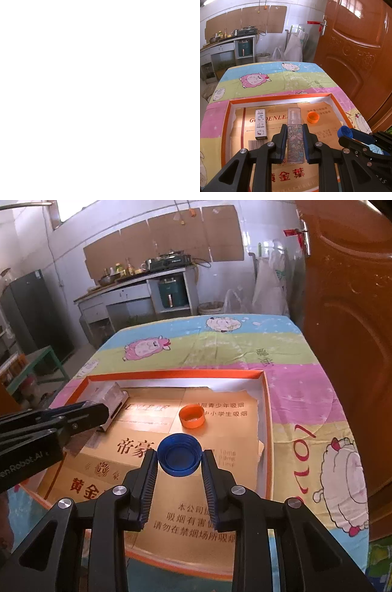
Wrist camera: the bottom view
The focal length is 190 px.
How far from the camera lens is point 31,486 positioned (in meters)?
0.163

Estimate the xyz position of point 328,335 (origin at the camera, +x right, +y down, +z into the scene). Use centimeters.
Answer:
(54.0, -25.2, 58.4)

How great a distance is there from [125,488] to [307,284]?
3.284 feet

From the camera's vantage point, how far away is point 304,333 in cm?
82.8

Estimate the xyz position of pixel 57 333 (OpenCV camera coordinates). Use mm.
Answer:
(-1944, -932, 2007)

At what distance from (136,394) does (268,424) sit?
20.0cm

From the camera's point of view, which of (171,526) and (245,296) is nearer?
(171,526)

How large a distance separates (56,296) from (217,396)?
296.1cm

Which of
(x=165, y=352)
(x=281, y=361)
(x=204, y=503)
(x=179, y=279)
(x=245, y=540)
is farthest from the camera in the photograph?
(x=179, y=279)

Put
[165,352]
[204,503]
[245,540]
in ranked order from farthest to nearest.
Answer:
[165,352]
[204,503]
[245,540]

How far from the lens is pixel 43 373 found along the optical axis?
1915 millimetres

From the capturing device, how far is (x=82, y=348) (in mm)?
2368

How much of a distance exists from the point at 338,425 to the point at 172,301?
166.8 centimetres

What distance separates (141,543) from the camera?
0.128 m

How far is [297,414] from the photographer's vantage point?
0.215 metres

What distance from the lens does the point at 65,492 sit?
0.170 meters

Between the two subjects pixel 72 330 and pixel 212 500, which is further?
pixel 72 330

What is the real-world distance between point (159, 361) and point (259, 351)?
0.193 meters

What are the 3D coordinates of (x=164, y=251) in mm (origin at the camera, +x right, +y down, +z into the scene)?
(-289, -1528, 1496)

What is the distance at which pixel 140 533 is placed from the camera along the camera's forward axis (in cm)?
13.6

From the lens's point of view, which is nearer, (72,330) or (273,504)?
(273,504)

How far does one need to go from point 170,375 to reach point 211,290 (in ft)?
5.900

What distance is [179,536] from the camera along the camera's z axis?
5.19 inches
